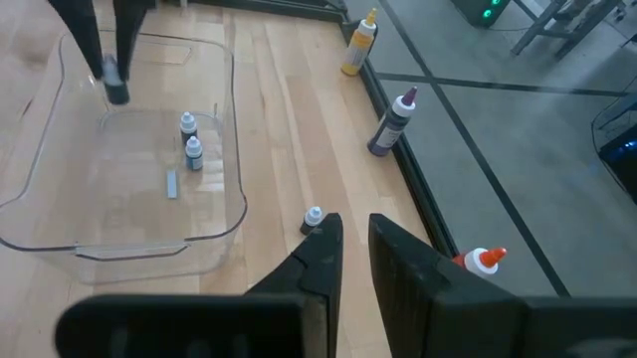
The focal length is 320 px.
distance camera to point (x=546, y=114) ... 240.2 cm.
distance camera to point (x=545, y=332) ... 3.5 cm.
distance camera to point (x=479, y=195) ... 172.4 cm.
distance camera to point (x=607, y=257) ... 175.0 cm.
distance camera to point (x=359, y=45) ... 54.8 cm.
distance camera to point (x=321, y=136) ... 48.7 cm.
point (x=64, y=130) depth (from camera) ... 38.1 cm.
